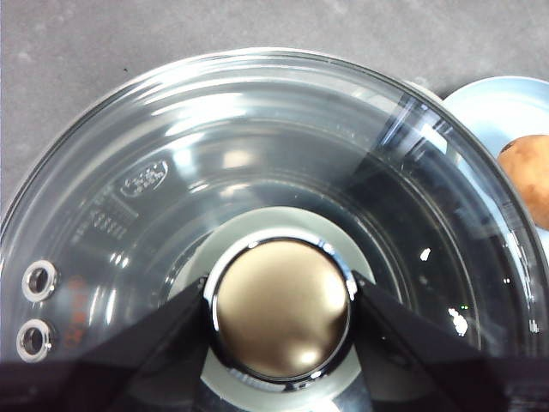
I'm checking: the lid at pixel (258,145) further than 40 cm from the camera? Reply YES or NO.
NO.
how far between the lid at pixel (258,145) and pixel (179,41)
25.6 cm.
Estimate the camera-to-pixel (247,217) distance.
12.4 cm.
